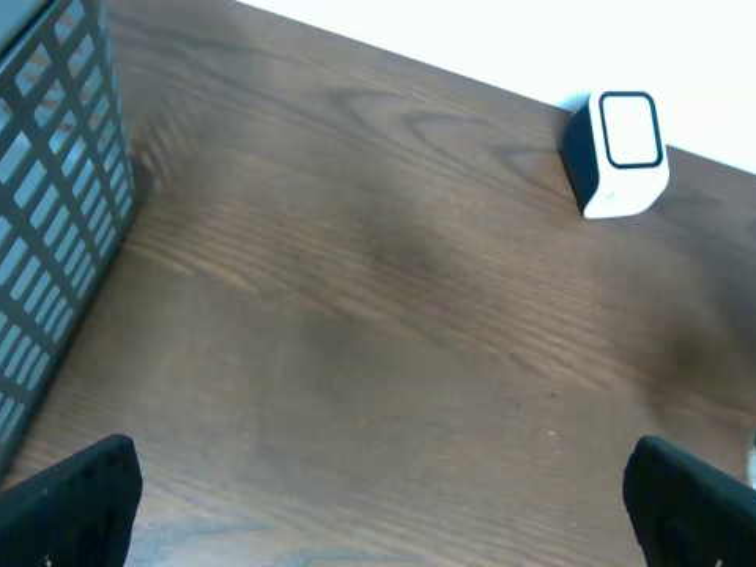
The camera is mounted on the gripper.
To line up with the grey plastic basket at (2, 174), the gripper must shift left.
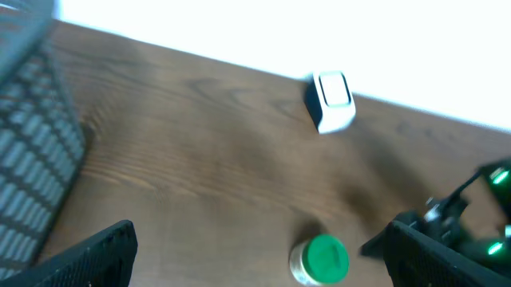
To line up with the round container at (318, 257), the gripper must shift right.
